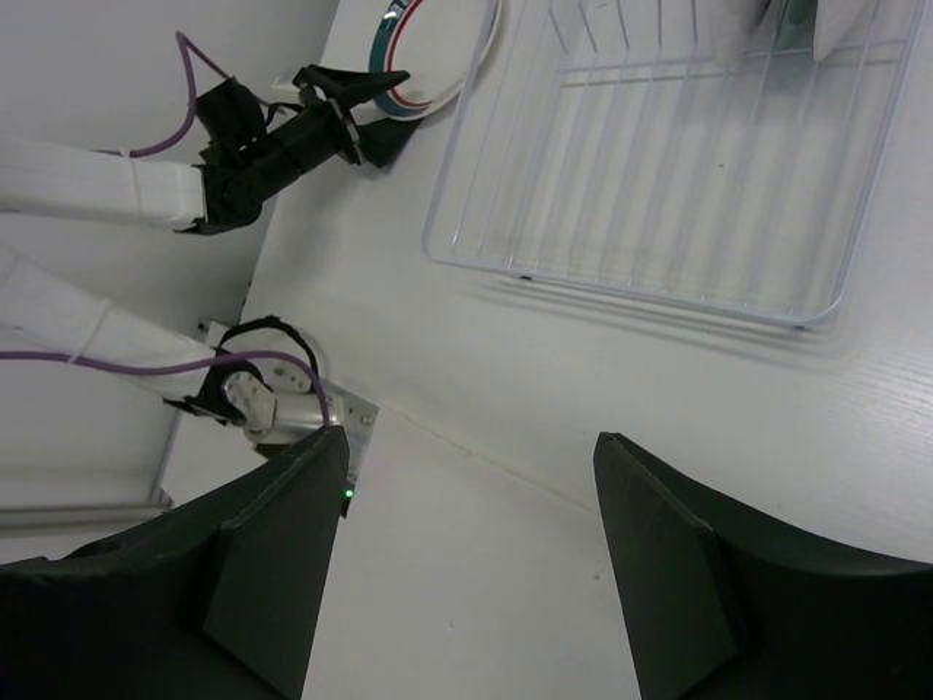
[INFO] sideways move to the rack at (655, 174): 0.156 m right.
